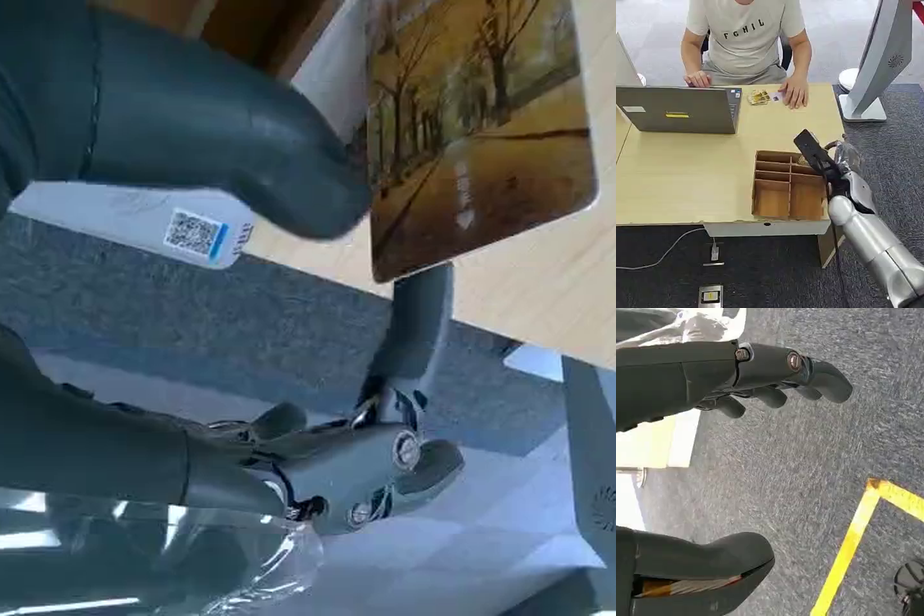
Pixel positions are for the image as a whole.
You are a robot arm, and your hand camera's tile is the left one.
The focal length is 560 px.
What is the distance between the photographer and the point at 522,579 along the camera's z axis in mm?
2722

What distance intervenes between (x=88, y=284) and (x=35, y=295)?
131 mm

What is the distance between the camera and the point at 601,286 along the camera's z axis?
342 mm

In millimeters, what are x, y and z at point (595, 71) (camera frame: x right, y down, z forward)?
(134, -111, 246)

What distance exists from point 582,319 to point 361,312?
109.1cm

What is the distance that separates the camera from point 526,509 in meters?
2.211

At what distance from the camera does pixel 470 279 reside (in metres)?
0.333

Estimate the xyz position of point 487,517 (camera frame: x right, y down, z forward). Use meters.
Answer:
(0.747, 0.876, 2.238)

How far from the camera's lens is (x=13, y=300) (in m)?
1.386

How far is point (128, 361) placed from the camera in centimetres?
154.4

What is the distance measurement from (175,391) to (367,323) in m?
0.592

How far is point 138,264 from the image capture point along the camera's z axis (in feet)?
4.338

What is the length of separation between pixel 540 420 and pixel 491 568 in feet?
3.958

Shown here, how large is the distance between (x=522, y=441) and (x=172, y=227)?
1.865 m

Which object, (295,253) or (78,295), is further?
(78,295)

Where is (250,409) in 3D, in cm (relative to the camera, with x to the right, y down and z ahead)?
(-17.3, 31.0, 171.2)

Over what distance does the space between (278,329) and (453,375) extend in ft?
1.793

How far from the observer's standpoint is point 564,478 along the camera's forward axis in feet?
6.742

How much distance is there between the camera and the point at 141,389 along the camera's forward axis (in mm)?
1621
